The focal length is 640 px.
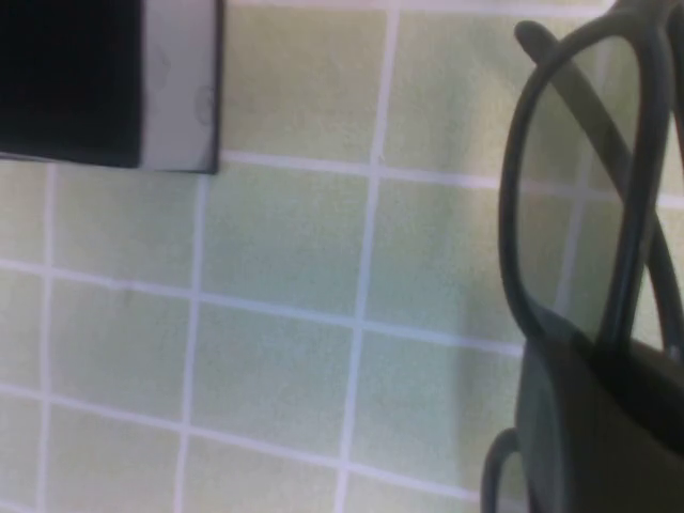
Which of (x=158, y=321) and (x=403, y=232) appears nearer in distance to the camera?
(x=403, y=232)

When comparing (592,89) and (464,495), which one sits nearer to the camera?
(592,89)

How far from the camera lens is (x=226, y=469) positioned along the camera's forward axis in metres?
0.185

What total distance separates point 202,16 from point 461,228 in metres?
0.080

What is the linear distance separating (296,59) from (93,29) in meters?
0.051

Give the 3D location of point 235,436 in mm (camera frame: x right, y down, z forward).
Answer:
(-28, 49, 183)

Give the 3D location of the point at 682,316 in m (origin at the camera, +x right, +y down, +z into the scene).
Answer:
(0.077, 0.012, 0.144)

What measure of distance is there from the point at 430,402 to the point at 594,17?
0.325 ft

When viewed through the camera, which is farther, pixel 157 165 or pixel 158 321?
pixel 158 321

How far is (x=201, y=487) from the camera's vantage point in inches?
7.39

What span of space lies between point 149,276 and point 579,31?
0.127 metres

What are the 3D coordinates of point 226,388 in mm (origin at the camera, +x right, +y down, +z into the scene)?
(-30, 35, 182)

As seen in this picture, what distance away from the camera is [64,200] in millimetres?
189

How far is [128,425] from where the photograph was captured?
0.630 feet

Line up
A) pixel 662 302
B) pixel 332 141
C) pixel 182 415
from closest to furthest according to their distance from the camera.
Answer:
pixel 662 302, pixel 332 141, pixel 182 415

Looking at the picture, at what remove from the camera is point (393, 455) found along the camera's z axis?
0.170 m

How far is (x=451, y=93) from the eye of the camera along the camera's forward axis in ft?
0.512

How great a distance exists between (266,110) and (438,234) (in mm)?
56

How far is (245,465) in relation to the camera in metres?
0.183

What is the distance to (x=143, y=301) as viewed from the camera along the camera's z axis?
186 millimetres

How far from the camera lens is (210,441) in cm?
18.5

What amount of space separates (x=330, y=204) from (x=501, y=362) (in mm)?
59

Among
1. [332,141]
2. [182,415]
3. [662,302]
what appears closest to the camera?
[662,302]
